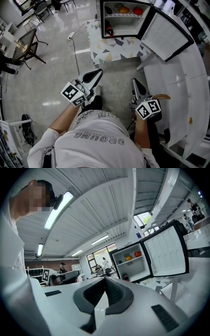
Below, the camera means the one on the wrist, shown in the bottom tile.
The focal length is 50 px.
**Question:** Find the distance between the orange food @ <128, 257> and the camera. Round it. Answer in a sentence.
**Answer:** That's 0.6 meters.

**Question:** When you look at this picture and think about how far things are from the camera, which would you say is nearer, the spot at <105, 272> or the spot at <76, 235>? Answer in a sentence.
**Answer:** The spot at <76, 235> is the nearer one.

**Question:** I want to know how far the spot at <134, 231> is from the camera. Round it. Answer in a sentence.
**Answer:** I'd say 3.8 meters.

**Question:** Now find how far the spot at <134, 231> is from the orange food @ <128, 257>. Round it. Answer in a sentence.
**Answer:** I get 4.3 meters.

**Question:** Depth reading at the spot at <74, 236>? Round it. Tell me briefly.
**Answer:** 2.3 meters.

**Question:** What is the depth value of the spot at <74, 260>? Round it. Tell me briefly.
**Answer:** Roughly 4.6 meters from the viewpoint.

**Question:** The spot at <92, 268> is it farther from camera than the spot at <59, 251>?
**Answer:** yep

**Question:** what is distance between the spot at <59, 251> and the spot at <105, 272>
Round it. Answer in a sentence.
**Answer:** My estimate is 3.7 meters.

